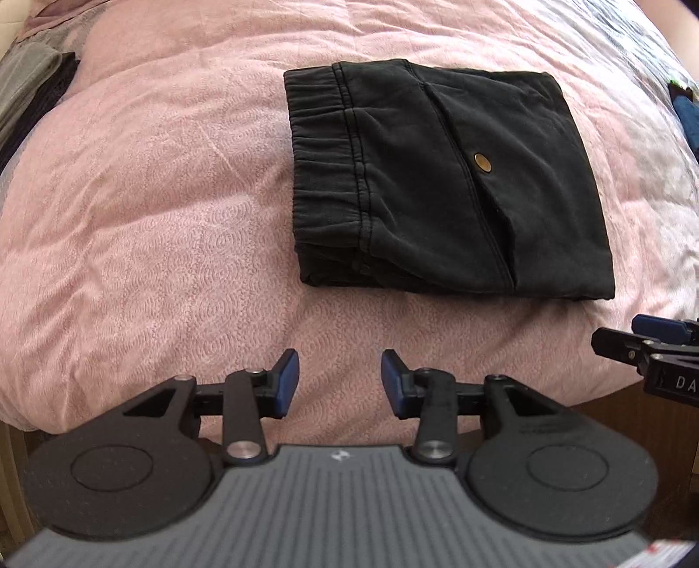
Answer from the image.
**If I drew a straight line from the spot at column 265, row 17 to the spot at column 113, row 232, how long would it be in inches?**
13.8 in

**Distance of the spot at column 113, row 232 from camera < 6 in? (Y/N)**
N

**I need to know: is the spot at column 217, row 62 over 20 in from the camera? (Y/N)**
N

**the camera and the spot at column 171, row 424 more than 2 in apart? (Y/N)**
Y

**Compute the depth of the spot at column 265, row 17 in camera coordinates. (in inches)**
13.3 in

